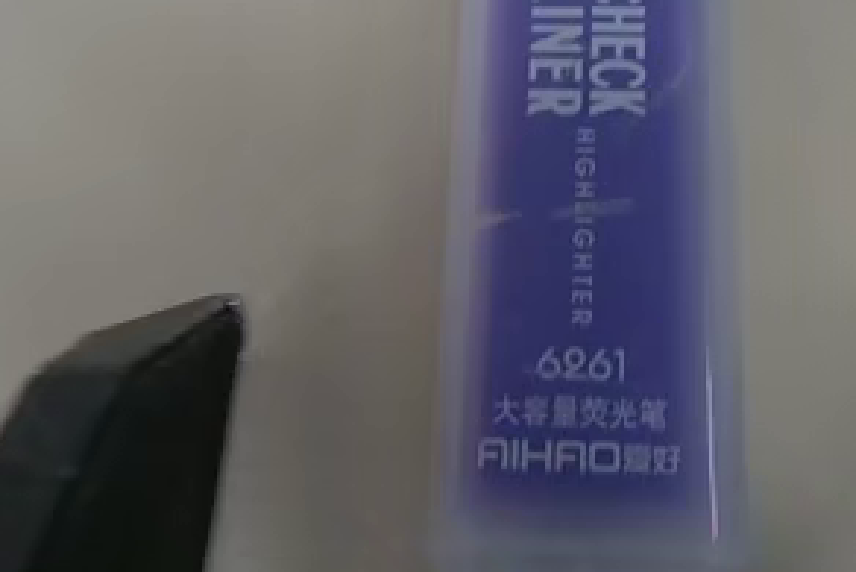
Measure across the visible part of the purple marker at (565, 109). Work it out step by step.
True size ~ 2.3 cm
Edge pixels: (457, 105), (724, 115)
Apparent size = sqrt((724 - 457)**2 + (115 - 105)**2) = 267 px
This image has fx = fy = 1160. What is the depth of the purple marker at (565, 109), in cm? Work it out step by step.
Depth = focal length * true size / apparent size = 1160 * 2.3 / 267 = 10.0 cm
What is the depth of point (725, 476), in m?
0.09
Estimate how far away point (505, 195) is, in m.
0.10
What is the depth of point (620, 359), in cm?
8.9
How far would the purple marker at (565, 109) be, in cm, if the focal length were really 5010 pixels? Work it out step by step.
Depth = focal length * true size / apparent size = 5010 * 2.3 / 267 = 43.2 cm
